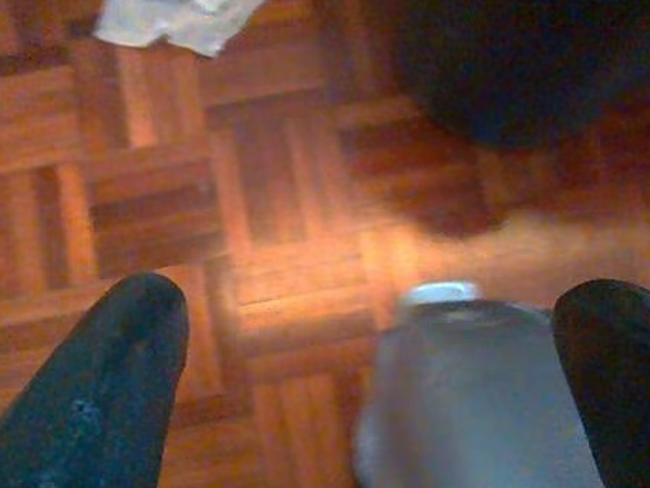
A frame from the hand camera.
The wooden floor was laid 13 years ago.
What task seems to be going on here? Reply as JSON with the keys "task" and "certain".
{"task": "moving a gripper over the floor, perhaps to pick up the grey object", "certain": false}
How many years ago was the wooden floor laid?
The wooden floor was laid 13 years ago.
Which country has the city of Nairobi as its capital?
Nairobi is the capital of Kenya.
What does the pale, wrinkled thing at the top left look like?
A crumpled piece of paper or tissue
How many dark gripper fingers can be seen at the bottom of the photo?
Two fingers
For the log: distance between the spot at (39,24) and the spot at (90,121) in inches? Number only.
5.3
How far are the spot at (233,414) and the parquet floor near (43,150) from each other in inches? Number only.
14.0
